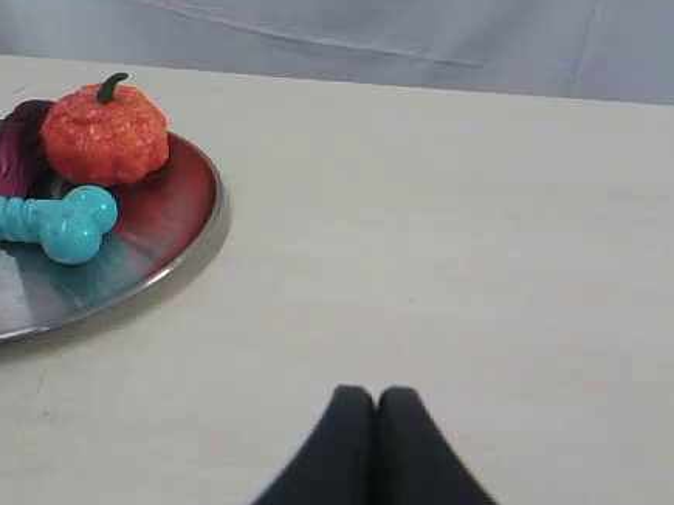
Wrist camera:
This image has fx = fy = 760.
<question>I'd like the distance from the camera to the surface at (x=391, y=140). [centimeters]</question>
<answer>58.3 cm</answer>
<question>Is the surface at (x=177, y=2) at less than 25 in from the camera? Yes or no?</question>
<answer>No</answer>
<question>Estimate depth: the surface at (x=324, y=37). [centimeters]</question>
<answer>105.6 cm</answer>
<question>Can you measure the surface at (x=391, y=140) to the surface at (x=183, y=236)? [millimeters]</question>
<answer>200 mm</answer>
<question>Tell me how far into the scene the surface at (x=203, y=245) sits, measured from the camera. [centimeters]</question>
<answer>46.4 cm</answer>
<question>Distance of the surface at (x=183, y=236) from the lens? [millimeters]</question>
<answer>453 mm</answer>
